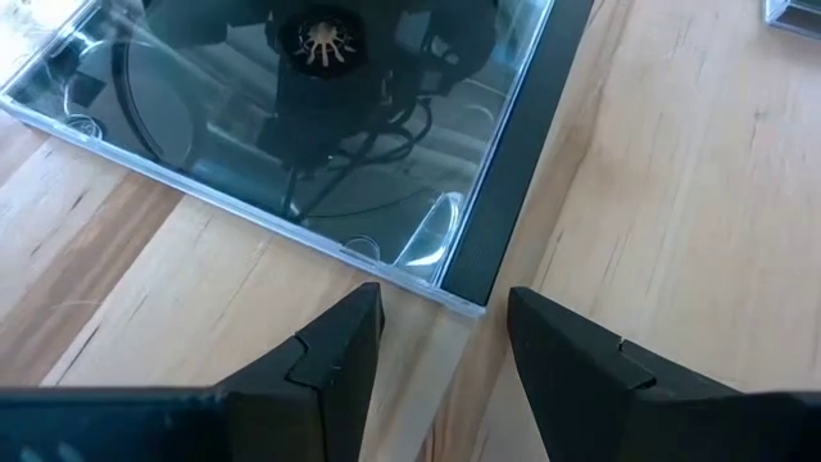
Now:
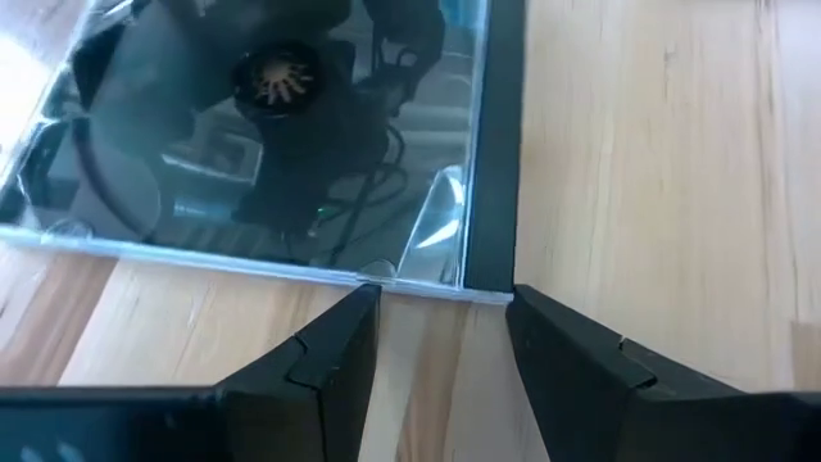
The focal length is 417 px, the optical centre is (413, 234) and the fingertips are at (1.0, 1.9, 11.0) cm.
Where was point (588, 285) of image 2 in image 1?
[642, 309]
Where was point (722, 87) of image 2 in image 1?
[805, 152]
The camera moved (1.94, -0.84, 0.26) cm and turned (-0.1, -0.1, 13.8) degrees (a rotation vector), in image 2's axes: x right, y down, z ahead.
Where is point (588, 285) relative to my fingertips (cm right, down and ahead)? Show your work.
Match in image 1: (642, 309)
Lens distortion: small
Without the rotation = (642, 309) rotated by (0.1, 0.1, -13.8) degrees = (654, 251)
Shift in x = 654 - 588 = 66 px
Pixels from centre = 654 - 413 = 241 px
Depth = (focal length × move right - pixels from centre × move ahead) / shift = (417 × 1.94 - 241 × 0.26) / 66 = (808.98 - 62.66) / 66 = 746.32 / 66 = 11.3 cm
Right of the camera = (x - centre x) × depth / focal length = (588 - 413) × 11.3 / 417 = 4.7 cm
Down from the camera = (y - centre y) × depth / focal length = (285 - 234) × 11.3 / 417 = 1.4 cm
Offset = (right, down, depth) - fingertips = (4.7, 1.4, 11.3) - (1.0, 1.9, 11.0) = (3.7, -0.5, 0.3) cm
Between the fingers? maybe
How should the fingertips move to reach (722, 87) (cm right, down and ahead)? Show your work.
Match in image 1: (805, 152)
Lens distortion: small
Without the rotation = (805, 152) rotated by (0.1, 0.1, -13.8) degrees = (776, 60)
Shift in x = 776 - 722 = 54 px
Pixels from centre = 776 - 413 = 363 px
Depth = (focal length × move right - pixels from centre × move ahead) / shift = (417 × 1.94 - 363 × 0.26) / 54 = (808.98 - 94.38) / 54 = 714.6 / 54 = 13.2 cm
Right of the camera = (x - centre x) × depth / focal length = (722 - 413) × 13.2 / 417 = 9.8 cm
Down from the camera = (y - centre y) × depth / focal length = (87 - 234) × 13.2 / 417 = -4.7 cm
Offset = (right, down, depth) - fingertips = (9.8, -4.7, 13.2) - (1.0, 1.9, 11.0) = (8.8, -6.6, 2.2) cm
Between the fingers? no
